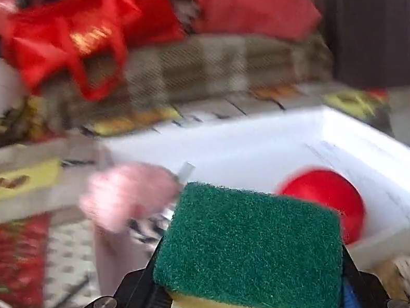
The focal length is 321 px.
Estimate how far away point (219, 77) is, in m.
0.725
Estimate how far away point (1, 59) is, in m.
0.581
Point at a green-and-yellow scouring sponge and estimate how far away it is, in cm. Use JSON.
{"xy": [251, 252], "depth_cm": 9.9}
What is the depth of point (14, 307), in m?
0.179
